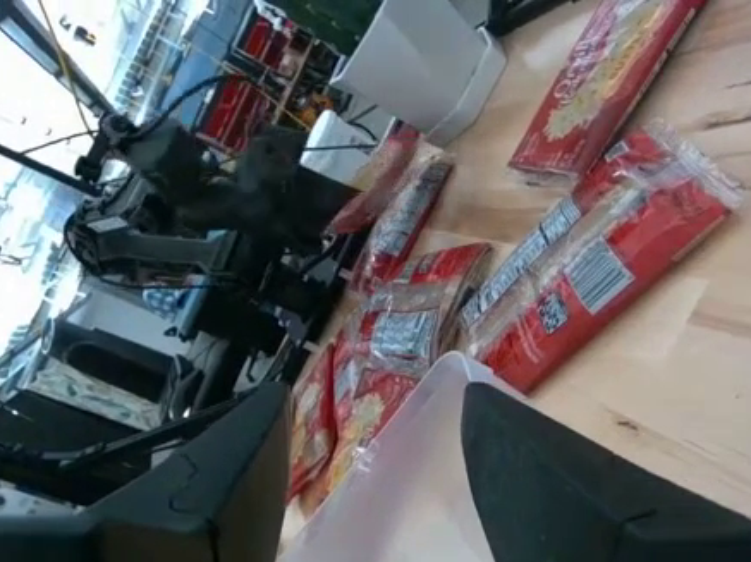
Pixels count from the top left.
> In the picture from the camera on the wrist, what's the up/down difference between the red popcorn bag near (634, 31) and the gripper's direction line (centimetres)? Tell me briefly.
Go 9.9 centimetres up.
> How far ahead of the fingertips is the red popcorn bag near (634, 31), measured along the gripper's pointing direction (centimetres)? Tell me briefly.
Something like 29.1 centimetres.
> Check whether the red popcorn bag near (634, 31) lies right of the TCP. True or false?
True.
